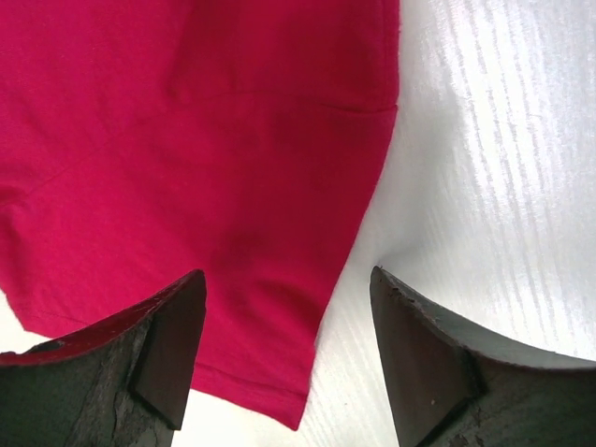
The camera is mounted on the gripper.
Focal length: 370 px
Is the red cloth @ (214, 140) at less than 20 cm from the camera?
Yep
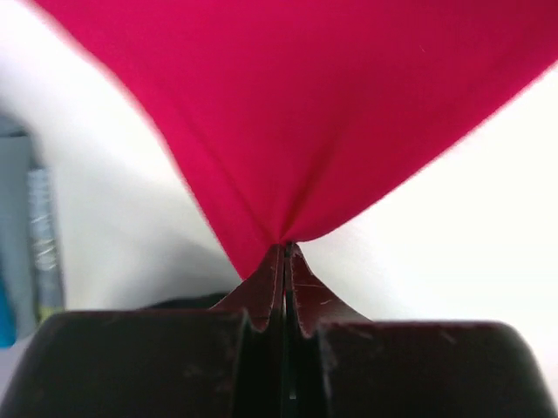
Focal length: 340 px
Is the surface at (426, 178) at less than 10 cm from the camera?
Nope
